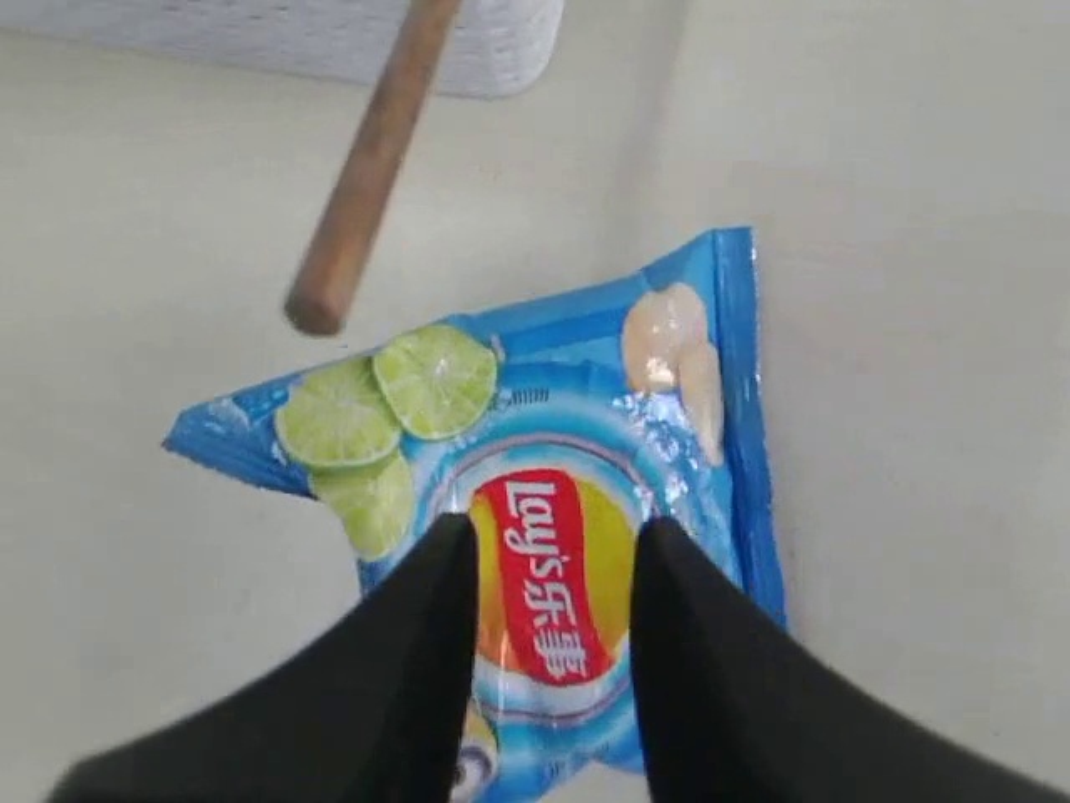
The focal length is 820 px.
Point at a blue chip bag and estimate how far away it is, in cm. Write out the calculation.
Position in the image: (574, 417)
Edge pixels: (451, 319), (596, 760)
Apparent size = sqrt((596 - 451)**2 + (760 - 319)**2) = 464 px
True size ~ 10.1 cm
Depth = focal length * true size / apparent size = 820 * 10.1 / 464 = 17.8 cm
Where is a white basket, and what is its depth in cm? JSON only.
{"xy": [499, 49], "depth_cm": 20.5}
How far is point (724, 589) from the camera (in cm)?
9.4
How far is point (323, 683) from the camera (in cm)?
7.1
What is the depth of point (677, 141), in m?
0.22
